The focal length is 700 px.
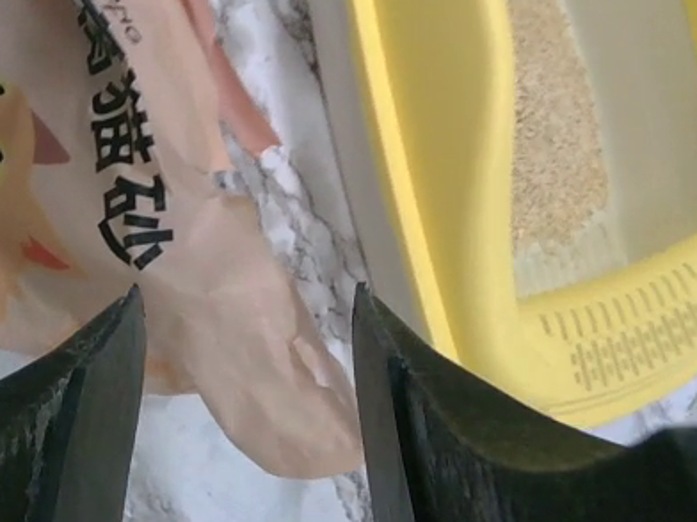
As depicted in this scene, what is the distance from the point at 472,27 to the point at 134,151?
178 mm

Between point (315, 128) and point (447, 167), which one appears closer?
point (447, 167)

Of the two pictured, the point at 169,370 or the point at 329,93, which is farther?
the point at 329,93

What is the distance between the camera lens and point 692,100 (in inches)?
19.60

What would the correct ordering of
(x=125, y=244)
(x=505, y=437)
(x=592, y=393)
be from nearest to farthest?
(x=505, y=437) → (x=125, y=244) → (x=592, y=393)

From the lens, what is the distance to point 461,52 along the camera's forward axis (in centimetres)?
31.7

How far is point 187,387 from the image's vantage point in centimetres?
21.7

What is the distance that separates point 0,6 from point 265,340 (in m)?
0.143

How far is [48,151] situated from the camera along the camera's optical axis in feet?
0.701

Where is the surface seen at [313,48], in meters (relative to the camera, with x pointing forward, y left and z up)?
(0.428, 0.022, 0.132)

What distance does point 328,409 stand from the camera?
0.216 m

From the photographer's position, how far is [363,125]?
37.5 cm

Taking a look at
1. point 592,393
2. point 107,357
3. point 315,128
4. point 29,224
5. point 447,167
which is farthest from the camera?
point 315,128

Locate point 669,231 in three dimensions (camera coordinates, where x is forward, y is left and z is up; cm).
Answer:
(50.7, -22.2, 2.1)

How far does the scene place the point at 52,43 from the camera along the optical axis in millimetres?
215

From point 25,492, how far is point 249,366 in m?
0.133

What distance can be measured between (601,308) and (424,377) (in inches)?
13.51

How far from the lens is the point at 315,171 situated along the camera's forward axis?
16.61 inches

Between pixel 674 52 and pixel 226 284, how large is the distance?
16.73 inches

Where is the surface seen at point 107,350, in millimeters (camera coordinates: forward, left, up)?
(112, 39, -15)

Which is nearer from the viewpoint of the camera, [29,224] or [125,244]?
[125,244]

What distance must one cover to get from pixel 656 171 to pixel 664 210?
3.0cm

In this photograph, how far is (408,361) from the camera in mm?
107
